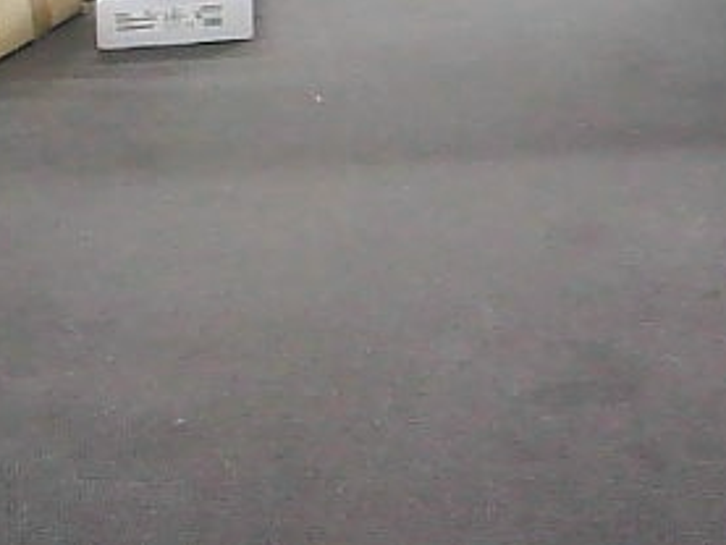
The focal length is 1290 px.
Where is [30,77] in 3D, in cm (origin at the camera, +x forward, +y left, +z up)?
(111.4, 28.5, 16.7)

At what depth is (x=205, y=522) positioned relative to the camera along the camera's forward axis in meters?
0.461

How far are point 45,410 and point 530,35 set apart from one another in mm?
727

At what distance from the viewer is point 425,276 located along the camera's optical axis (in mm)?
659

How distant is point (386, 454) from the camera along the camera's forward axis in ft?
1.637

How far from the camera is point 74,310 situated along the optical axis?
643 millimetres

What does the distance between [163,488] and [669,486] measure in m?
0.187

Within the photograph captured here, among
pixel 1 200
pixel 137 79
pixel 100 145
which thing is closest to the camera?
pixel 1 200

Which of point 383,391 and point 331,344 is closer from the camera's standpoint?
point 383,391

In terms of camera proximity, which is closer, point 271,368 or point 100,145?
point 271,368

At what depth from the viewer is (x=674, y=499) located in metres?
0.460

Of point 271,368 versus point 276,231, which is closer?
point 271,368

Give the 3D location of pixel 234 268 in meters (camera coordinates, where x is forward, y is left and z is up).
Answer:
(0.684, 0.068, 0.002)

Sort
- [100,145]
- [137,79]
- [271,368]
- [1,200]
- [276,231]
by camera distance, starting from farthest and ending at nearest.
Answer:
[137,79] > [100,145] > [1,200] > [276,231] > [271,368]

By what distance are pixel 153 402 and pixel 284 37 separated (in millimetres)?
712

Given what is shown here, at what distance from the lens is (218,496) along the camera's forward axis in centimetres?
47.8

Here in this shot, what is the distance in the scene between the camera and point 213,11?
1.193 m

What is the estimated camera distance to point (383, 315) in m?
0.618

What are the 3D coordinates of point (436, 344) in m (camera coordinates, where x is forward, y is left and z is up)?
(0.585, -0.033, -0.033)

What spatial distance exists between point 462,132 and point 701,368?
377mm

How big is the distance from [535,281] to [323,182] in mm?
204

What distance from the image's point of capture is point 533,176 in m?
0.797

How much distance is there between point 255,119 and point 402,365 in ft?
1.404
